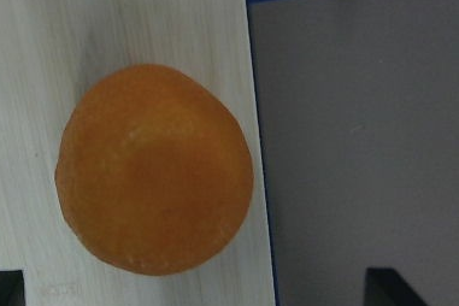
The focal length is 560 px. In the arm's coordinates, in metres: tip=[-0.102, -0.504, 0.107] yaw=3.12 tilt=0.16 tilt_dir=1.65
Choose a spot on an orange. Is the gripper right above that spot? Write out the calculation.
Orange: pixel (156, 169)
Spot straight below the gripper: (183, 236)
Gap right in the image ≈ -0.008 m
Gap up in the image ≈ 0.023 m
Image right, in the arm's axes = (cos(yaw), sin(yaw)) = (cos(3.12), sin(3.12)) = (-1.000, 0.022)
Image up, in the arm's axes = (-sin(yaw), cos(yaw)) = (-0.022, -1.000)
Move = gap right * image right + gap up * image up = -0.008 * (-1.000, 0.022) + 0.023 * (-0.022, -1.000) = (0.007, -0.023) m
New position = tip + move = (-0.102, -0.504) + (0.007, -0.023) = (-0.095, -0.527) m
Distance to move = sqrt(0.007^2 + (-0.023)^2) = 0.024 m
Lined up (within 0.02 m)? 0.024 >= 0.02, so no
